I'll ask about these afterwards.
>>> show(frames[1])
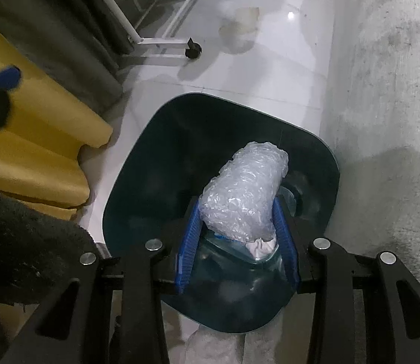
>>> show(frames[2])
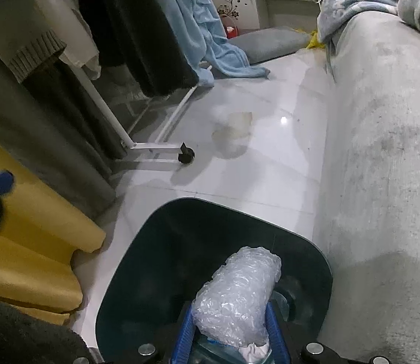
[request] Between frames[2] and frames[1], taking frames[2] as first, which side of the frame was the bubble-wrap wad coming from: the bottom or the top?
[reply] the bottom
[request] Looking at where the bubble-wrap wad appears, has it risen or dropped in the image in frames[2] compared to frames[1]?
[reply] dropped
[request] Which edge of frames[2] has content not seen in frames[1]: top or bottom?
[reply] top
